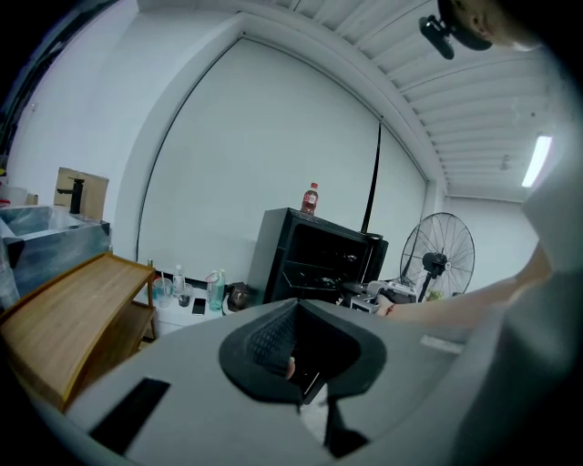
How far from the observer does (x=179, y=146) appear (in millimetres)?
616

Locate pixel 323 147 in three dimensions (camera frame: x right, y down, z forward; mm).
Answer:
(243, -689, 1004)

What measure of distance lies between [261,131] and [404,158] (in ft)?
6.80

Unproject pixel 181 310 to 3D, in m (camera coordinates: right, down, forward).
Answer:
(-0.641, 0.450, 0.595)

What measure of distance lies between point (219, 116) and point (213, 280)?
3.372 ft

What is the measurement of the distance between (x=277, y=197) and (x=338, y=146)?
0.74 meters

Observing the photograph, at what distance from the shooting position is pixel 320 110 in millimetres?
949

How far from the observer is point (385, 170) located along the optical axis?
1.37 meters

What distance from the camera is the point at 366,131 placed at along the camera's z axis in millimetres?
1189

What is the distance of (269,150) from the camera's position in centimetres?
84.2

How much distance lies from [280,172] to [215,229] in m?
0.56

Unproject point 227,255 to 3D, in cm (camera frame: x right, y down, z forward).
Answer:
(-42.4, 14.6, 82.0)

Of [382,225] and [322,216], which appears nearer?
[322,216]

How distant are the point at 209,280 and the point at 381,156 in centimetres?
198.2

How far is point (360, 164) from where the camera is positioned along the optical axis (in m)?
1.18

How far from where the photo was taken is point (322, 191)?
1.04m

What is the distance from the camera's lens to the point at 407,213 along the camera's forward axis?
1.72 m

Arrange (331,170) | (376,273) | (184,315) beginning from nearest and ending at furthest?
(376,273), (184,315), (331,170)

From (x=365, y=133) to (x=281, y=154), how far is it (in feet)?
3.43

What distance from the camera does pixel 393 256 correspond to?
1.64m

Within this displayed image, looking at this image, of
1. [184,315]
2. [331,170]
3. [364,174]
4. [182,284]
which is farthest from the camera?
[364,174]

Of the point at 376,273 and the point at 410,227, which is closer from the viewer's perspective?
the point at 376,273

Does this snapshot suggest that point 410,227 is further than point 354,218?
Yes
